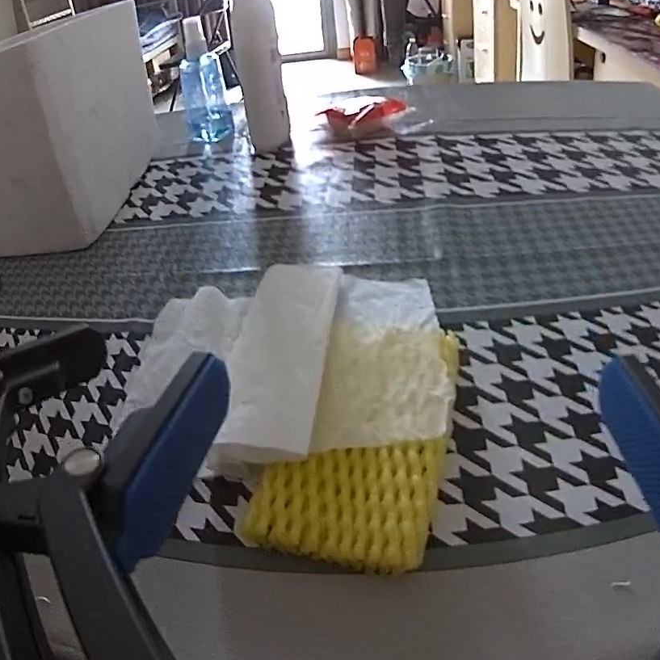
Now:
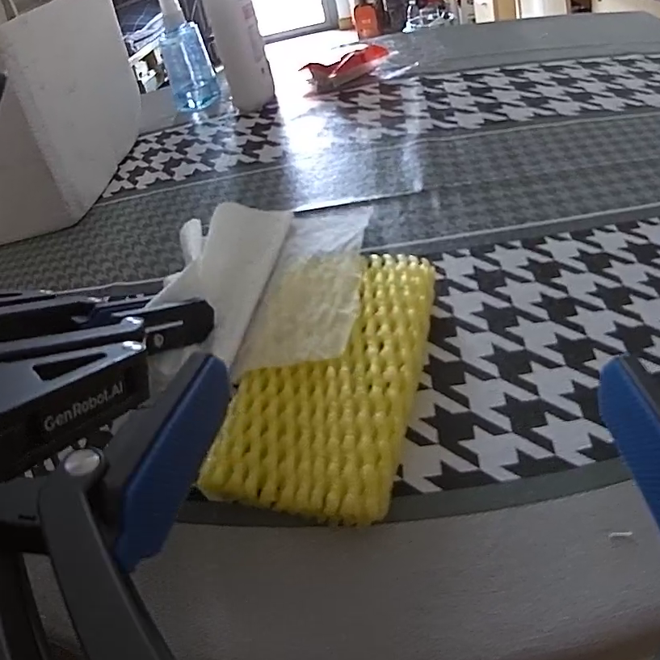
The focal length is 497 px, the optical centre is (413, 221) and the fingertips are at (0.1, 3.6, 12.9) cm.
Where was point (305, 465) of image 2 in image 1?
[346, 520]
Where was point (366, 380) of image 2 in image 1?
[401, 443]
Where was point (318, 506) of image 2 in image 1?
[360, 556]
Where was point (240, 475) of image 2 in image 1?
[283, 526]
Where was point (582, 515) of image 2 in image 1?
[590, 567]
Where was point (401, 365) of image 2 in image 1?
[433, 431]
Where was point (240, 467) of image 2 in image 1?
[283, 519]
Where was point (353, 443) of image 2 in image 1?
[392, 501]
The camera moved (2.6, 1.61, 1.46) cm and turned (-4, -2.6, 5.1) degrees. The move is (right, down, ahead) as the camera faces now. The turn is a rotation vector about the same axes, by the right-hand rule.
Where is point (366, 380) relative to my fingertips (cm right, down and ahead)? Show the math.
In image 1: (401, 443)
Lens distortion: noticeable, but triangulation still works here
Without the rotation = (401, 443) rotated by (4, 2.6, -5.1) degrees = (441, 402)
Parallax in x = 441 - 366 = 75 px
Pixels from centre = 441 - 413 = 28 px
Depth = (focal length * move right - pixels from centre * move ahead) / parallax = (497 * 2.6 - 28 * 1.46) / 75 = (1292.2 - 40.88) / 75 = 1251.32 / 75 = 16.7 cm
Right of the camera ~ -1.6 cm
Down from the camera ~ 5.5 cm
From the fingertips = (right, down, depth) - fingertips = (-1.6, 5.5, 16.7) - (0.1, 3.6, 12.9) = (-1.7, 1.9, 3.8) cm
If I closed now, would that point be between the fingertips? no
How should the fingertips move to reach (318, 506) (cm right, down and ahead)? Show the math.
In image 1: (360, 556)
Lens distortion: too large to triangulate
Depth by eye ~ 12.4 cm
Right of the camera ~ -2.7 cm
Down from the camera ~ 8.2 cm
From the fingertips = (right, down, depth) - fingertips = (-2.7, 8.2, 12.4) - (0.1, 3.6, 12.9) = (-2.8, 4.6, -0.5) cm
If I closed now, would that point be between the fingertips? no
